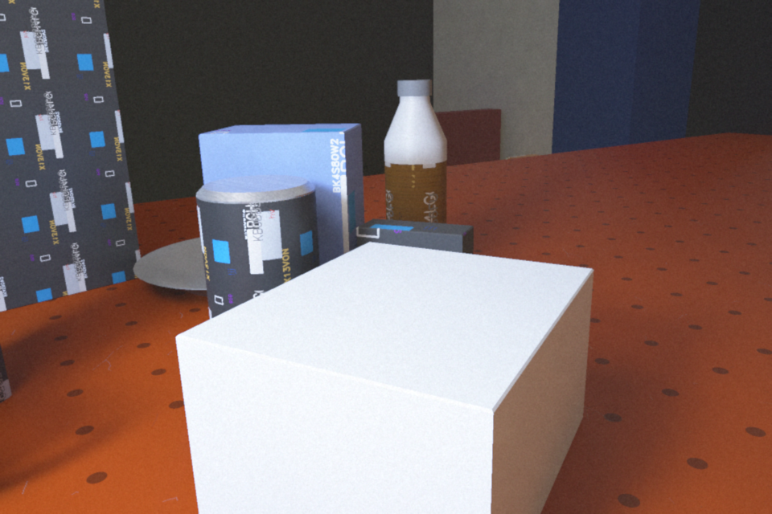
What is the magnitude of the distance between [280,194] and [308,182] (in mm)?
29

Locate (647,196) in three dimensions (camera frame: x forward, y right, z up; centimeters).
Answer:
(89.0, 37.5, 8.7)

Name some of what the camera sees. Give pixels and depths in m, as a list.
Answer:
- bottle [416,158]: 0.536 m

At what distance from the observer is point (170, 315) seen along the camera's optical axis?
1.614 ft

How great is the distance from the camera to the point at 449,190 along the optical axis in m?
0.970

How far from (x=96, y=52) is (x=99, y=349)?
10.08 inches

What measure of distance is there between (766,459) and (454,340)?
17.9 centimetres

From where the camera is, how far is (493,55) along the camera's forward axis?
3.676 metres

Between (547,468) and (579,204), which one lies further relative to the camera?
(579,204)

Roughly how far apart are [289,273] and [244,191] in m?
0.050

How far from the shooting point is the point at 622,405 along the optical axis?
13.56 inches

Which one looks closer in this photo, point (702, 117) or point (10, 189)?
point (10, 189)

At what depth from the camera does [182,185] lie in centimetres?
304.6

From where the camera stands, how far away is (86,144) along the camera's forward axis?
52.9 centimetres

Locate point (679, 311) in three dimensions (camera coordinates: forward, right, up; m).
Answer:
(0.473, 0.224, -0.041)

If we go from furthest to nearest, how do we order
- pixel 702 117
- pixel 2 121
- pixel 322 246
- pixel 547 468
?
pixel 702 117, pixel 2 121, pixel 322 246, pixel 547 468

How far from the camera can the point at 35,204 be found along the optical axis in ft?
1.675

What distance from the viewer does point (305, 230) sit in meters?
0.341
